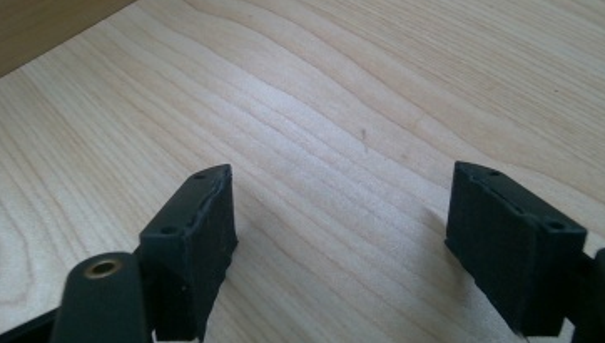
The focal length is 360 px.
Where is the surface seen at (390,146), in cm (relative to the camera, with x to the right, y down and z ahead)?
(2.9, -0.8, 12.0)

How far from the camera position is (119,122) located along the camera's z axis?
127 millimetres

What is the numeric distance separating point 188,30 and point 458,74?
0.11m

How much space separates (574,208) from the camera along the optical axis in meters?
0.11

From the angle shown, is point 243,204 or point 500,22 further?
point 500,22

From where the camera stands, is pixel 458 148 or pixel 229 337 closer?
pixel 229 337

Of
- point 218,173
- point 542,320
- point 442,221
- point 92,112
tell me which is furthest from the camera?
point 92,112

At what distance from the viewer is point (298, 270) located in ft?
0.33

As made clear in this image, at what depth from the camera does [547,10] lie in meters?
0.15

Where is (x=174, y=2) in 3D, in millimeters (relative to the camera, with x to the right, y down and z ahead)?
(-57, -75, 160)

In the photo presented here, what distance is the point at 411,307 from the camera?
0.10m

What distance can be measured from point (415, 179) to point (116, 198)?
9.3cm

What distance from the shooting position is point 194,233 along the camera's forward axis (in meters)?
0.07

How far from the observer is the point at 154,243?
2.44 inches

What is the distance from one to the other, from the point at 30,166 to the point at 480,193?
0.13 metres

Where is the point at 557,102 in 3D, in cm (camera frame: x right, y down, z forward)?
(9.1, -2.5, 12.7)

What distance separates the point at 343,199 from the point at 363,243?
1.5cm

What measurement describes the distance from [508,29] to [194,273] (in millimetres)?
154

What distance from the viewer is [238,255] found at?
0.10 meters

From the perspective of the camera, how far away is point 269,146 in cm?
12.1

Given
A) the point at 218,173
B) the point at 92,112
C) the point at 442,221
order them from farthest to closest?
the point at 92,112 → the point at 442,221 → the point at 218,173

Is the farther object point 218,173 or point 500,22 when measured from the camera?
point 500,22

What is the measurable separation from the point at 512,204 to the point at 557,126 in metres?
0.08
